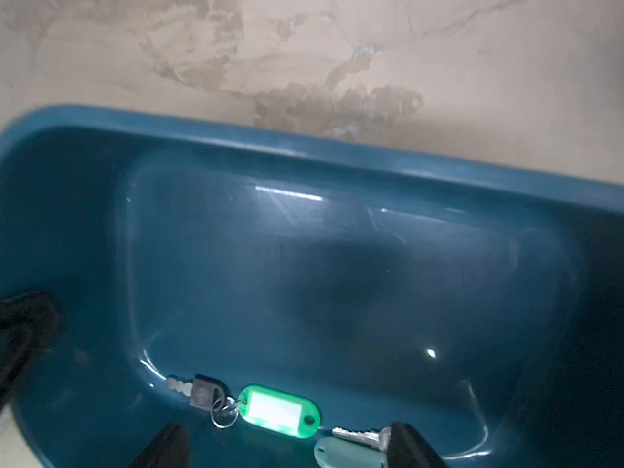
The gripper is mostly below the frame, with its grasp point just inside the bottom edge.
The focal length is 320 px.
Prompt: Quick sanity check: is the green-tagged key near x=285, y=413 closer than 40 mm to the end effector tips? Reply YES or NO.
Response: NO

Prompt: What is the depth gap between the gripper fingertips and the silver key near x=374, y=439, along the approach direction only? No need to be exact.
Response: approx. 0.06 m

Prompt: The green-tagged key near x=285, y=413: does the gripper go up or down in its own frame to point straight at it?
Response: down

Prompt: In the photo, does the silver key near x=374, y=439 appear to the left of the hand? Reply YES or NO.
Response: NO

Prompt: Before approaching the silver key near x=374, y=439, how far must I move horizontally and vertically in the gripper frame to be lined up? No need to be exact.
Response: right by 0.05 m, then down by 0.07 m

